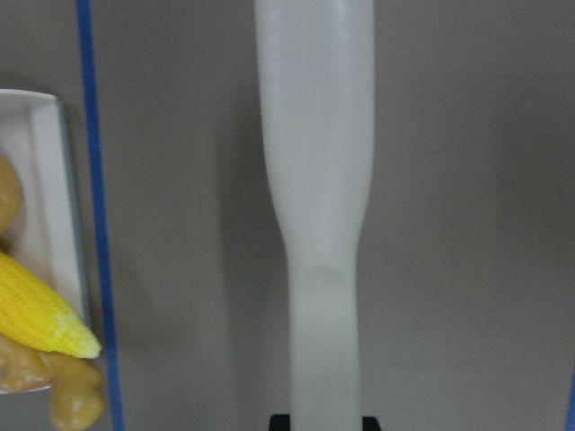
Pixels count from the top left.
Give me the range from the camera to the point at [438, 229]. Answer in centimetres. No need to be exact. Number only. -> 32
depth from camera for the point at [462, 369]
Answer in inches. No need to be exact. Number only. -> 14
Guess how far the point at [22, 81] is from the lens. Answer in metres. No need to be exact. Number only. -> 0.32
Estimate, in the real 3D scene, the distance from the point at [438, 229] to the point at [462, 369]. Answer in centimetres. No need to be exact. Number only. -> 12
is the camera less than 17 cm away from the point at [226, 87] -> no
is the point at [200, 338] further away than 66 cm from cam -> no
